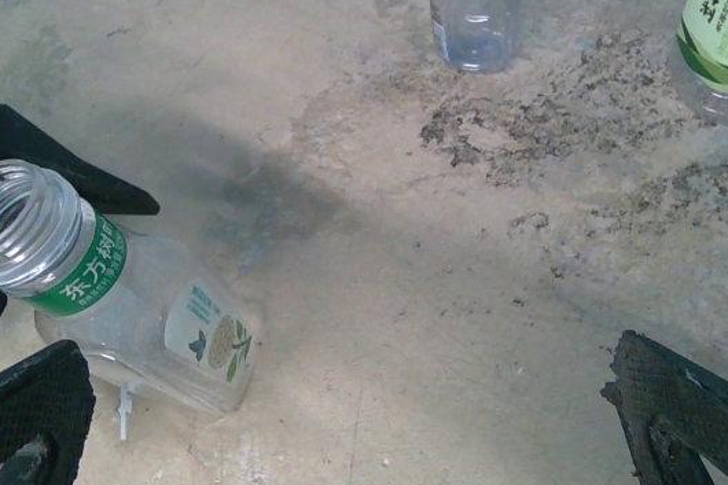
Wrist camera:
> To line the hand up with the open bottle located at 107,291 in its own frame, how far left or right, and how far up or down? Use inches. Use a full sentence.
The alignment correction needed for the open bottle located at 107,291 in the gripper's frame is 3.4 inches left and 2.0 inches down.
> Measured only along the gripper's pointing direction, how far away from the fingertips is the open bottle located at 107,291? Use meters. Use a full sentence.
To be level with the open bottle located at 107,291, the gripper must still advance 0.082 meters.
